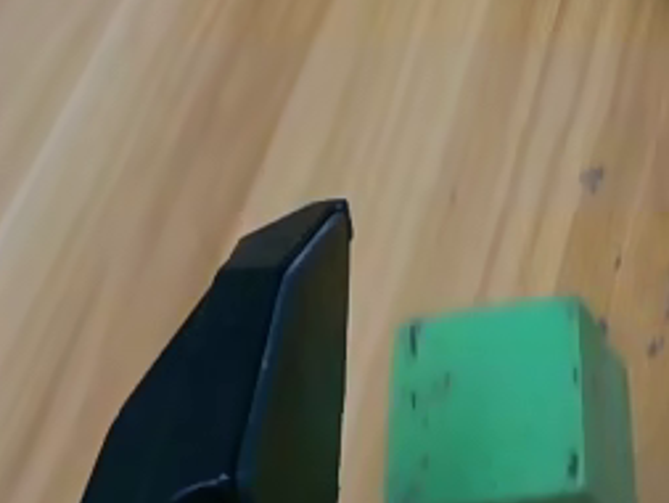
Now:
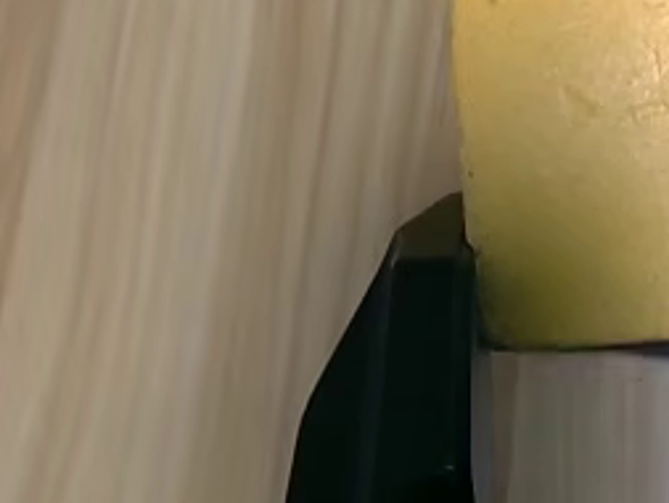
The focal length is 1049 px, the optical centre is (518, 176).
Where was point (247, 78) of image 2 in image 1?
out of view
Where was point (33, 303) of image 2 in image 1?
[294, 150]
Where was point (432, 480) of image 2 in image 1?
on the gripper
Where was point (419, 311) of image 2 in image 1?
on the gripper
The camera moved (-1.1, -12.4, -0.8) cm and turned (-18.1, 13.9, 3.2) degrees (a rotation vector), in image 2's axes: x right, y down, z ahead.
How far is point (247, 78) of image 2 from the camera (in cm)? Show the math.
In image 1: out of view, so can't triangulate
Estimated depth ~ 27.9 cm
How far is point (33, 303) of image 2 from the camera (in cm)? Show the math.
In image 1: (294, 150)
Lens distortion: small
With the camera's turn undone = (294, 150) rotated by (18.1, -13.9, -3.2) degrees = (-30, -193)
Shift in y = -193 - 303 = -496 px
Pixels from centre = -193 - 176 = -369 px
Depth = (focal length * move down - pixels from centre * move ahead) / shift = (1049 * (-12.4) - (-369) * (-0.8)) / (-496) = (-13007.6 - 295.2) / (-496) = -13302.8 / (-496) = 26.8 cm
